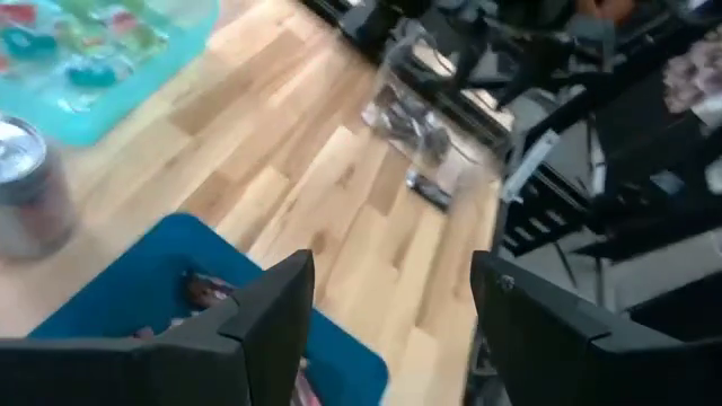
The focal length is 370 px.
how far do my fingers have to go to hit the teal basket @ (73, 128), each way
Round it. Left 28 cm / up 1 cm / forward 25 cm.
